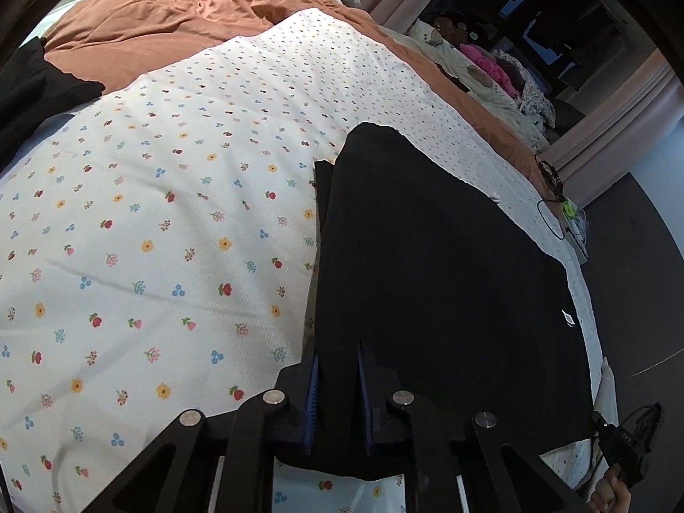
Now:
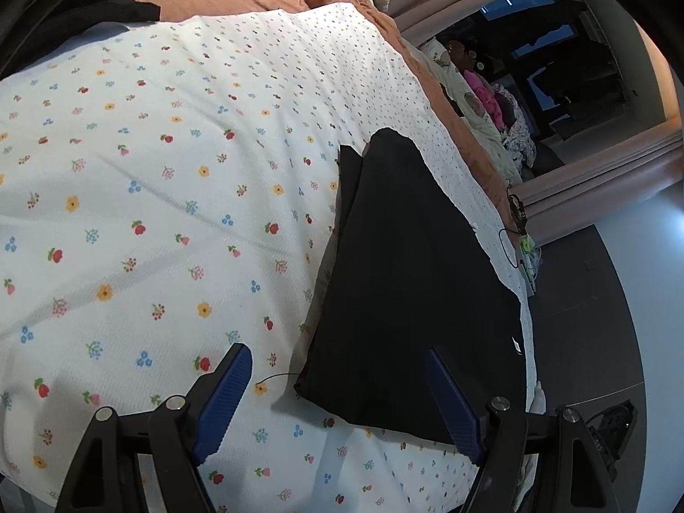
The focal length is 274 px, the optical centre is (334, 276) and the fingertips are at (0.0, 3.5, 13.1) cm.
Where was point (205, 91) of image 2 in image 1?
[143, 157]
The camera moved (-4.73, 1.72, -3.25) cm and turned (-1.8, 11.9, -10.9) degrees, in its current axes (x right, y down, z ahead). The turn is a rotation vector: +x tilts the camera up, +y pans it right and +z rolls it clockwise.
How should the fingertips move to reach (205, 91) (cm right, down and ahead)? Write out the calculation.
In image 1: (143, 157)
Lens distortion: too large to triangulate
Depth: about 14.7 cm
Right of the camera: about -9.3 cm
Down from the camera: about -13.2 cm
From the fingertips = (right, down, depth) - fingertips = (-9.3, -13.2, 14.7) - (0.0, 3.5, 13.1) = (-9.3, -16.7, 1.6) cm
Would the fingertips close on that exact spot? no
